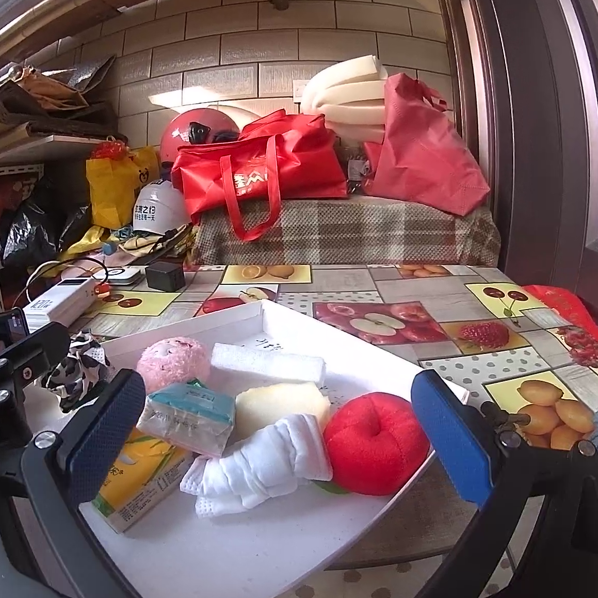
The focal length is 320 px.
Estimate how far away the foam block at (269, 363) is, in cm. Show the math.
Physical span ≈ 9.1 cm
Edge pixels: (212, 352), (325, 374)
Span in pixels = √((325 - 212)² + (374 - 352)²) = 115 px
Distance from the camera = focal length × physical span / span in pixels = 320 × 9.1 / 115 = 25.3 cm
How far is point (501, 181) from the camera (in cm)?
63.4
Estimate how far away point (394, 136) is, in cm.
62.2
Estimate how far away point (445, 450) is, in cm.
7.8
